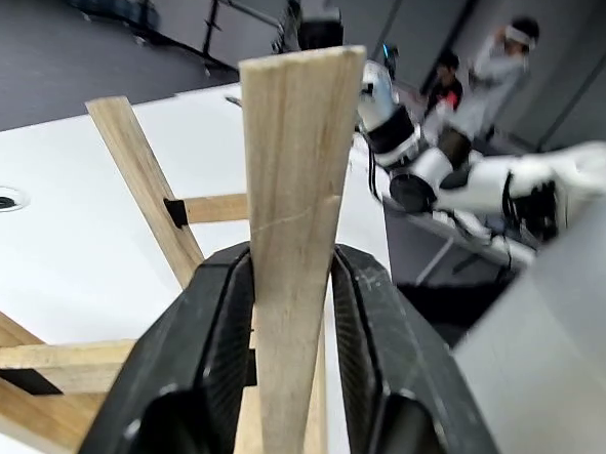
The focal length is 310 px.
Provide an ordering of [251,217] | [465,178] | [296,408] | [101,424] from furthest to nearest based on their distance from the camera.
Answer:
1. [465,178]
2. [296,408]
3. [251,217]
4. [101,424]

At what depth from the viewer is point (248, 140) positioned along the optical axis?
0.253ft

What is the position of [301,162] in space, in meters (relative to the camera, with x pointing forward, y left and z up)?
(0.077, 0.000, 0.016)

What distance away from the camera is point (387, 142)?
450 millimetres

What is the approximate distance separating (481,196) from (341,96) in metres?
0.393

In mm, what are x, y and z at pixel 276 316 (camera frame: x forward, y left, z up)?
(98, 9, -28)

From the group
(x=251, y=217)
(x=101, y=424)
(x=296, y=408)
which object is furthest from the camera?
(x=296, y=408)

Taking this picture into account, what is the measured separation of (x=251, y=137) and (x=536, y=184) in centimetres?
38.9

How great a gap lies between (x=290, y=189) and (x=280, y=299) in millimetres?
35

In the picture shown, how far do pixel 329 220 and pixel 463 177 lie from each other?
39.3 cm

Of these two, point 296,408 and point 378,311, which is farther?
point 296,408

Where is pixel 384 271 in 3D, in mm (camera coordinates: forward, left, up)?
(88, -23, -13)

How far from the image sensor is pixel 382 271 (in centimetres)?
8.8

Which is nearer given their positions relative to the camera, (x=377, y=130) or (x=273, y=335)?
(x=273, y=335)

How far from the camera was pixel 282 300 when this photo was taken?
95mm

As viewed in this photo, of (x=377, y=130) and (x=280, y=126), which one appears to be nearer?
(x=280, y=126)

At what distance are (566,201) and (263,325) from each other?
14.57 inches

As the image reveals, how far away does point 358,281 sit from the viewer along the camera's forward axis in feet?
0.242

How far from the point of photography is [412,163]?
449 millimetres

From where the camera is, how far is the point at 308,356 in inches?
4.19

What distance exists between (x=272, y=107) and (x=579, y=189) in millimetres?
368

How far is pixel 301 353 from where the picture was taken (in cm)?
10.5

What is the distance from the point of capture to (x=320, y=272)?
0.090 m
